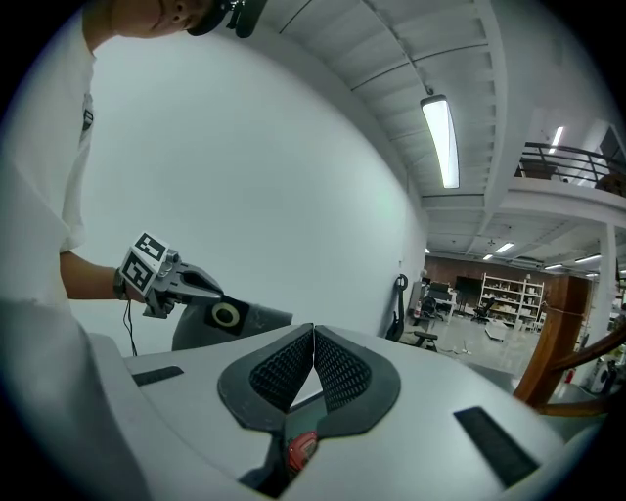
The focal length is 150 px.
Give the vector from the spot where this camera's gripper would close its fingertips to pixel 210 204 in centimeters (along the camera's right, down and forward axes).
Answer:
(-35.5, -21.0, 32.1)

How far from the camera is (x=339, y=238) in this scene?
0.870 meters

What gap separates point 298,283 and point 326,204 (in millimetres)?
436

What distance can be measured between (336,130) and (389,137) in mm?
929

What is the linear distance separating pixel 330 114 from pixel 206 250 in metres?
0.980

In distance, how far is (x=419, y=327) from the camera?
4.821 ft

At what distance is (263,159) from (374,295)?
1.308 m

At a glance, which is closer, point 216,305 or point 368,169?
point 216,305

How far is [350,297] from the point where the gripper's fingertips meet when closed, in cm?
99.4

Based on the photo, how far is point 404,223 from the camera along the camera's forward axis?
1634 mm

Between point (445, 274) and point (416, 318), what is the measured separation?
17.797ft

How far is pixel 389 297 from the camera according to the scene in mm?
1575

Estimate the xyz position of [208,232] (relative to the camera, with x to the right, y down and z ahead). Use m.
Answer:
(-0.370, -0.061, 0.437)

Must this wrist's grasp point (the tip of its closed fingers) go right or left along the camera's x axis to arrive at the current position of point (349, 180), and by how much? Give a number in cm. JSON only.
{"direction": "right", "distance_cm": 21.4}

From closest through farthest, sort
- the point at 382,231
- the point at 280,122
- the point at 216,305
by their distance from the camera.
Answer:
1. the point at 216,305
2. the point at 280,122
3. the point at 382,231

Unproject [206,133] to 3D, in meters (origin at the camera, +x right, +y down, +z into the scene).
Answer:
(-0.389, -0.411, 0.367)

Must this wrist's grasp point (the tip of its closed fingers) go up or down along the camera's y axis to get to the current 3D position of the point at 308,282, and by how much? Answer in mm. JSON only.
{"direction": "down", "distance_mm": 114}

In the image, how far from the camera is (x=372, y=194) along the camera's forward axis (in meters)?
1.067

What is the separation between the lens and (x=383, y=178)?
3.902ft

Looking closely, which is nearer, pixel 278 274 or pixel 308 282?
pixel 278 274

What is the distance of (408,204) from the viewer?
67.31 inches

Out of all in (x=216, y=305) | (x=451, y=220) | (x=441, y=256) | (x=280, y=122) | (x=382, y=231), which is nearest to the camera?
(x=216, y=305)

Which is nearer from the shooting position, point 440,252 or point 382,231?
point 382,231

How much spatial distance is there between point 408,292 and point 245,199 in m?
2.595

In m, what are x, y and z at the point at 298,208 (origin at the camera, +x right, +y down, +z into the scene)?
(-0.084, -0.190, 0.663)

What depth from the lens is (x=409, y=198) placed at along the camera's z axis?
173.9 cm

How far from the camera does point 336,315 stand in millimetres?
946
